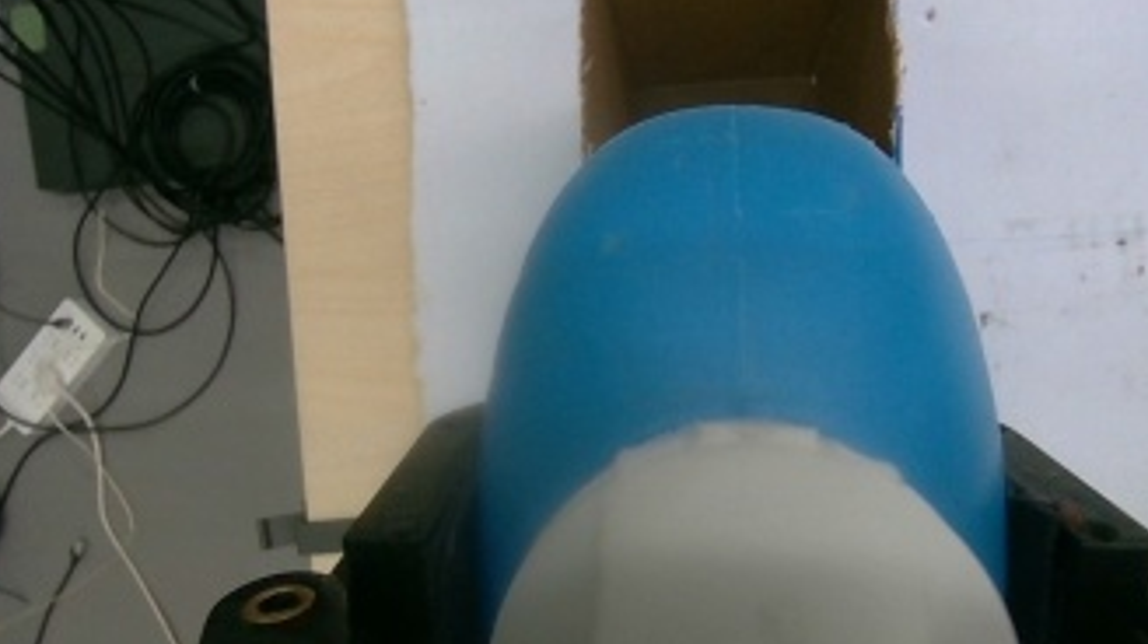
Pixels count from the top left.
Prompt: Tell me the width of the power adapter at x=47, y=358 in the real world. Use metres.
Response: 0.105 metres

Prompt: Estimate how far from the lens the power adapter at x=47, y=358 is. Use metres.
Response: Its depth is about 1.178 metres.

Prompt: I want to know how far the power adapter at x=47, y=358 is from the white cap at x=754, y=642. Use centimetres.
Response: The distance is about 146.3 centimetres.

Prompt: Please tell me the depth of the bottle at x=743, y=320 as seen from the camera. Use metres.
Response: The depth is 0.065 metres.

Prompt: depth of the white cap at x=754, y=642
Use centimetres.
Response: Maybe 5.2 centimetres.

